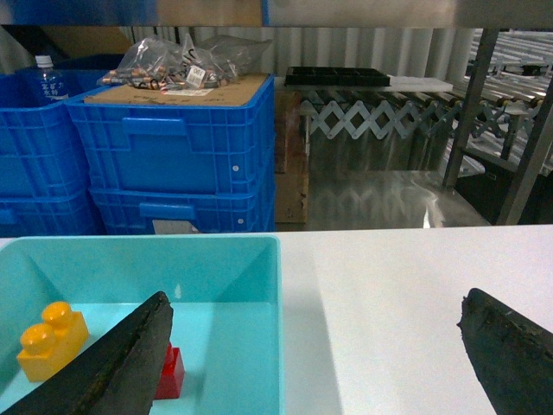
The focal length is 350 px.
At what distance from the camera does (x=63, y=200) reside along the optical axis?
623mm

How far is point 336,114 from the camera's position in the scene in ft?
4.894

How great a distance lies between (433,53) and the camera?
200.7cm

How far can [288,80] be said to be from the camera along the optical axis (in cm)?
155.3

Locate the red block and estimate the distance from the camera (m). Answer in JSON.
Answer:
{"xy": [172, 373], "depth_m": 0.324}

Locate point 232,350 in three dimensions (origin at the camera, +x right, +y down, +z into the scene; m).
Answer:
(-0.054, 0.152, 0.391)

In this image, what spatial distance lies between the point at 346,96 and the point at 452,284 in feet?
3.947

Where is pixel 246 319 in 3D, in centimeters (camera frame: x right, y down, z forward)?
(-4.2, 12.8, 43.0)

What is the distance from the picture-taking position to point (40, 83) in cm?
90.6

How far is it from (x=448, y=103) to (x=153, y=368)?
5.608ft

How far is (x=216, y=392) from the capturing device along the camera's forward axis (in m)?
0.346

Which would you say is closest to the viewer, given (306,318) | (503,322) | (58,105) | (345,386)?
(503,322)

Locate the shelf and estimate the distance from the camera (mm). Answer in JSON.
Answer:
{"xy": [468, 103], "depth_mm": 1234}

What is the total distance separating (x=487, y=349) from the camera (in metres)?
0.088

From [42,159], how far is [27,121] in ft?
0.216

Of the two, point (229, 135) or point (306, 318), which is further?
point (229, 135)

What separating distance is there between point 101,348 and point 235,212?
0.581 meters

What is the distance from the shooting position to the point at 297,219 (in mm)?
1146

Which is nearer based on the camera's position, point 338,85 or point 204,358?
point 204,358
